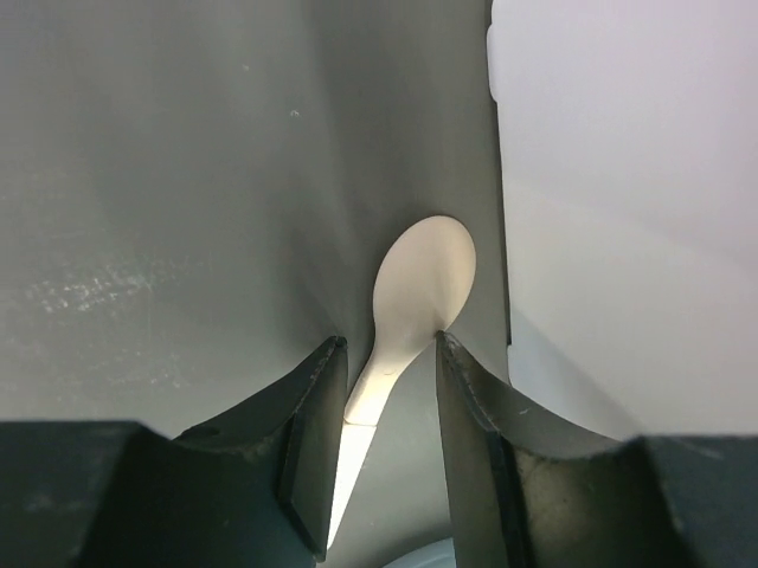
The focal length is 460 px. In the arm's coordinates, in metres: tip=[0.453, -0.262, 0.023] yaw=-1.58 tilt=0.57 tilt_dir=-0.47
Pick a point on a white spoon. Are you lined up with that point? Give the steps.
White spoon: at (424, 278)
Where the gripper would land: (388, 344)
Gap right in the picture ≈ 0.010 m
Gap up in the picture ≈ 0.023 m
Picture right, in the arm's axes = (cos(yaw), sin(yaw)) = (cos(-1.58), sin(-1.58)) = (-0.009, -1.000)
Picture up, in the arm's axes = (-sin(yaw), cos(yaw)) = (1.000, -0.009)
Move = gap right × picture right + gap up × picture up = 0.010 × (-0.009, -1.000) + 0.023 × (1.000, -0.009) = (0.023, -0.010) m
Goal = tip + move = (0.453, -0.262) + (0.023, -0.010) = (0.476, -0.272) m
Length of the move = √(0.023² + (-0.010)²) = 0.025 m
Lined up (within 0.02 m)? 0.025 ≥ 0.02, so no
